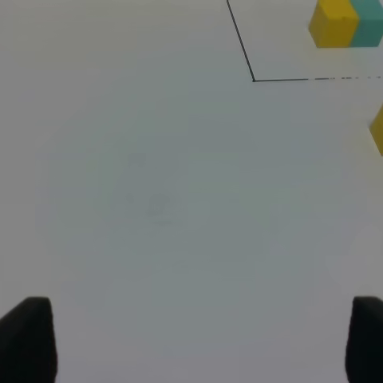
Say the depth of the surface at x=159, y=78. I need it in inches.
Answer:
21.1 inches
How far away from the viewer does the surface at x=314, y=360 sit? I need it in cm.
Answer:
35.8 centimetres
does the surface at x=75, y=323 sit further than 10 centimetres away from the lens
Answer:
Yep
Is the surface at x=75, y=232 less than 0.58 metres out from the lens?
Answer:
Yep
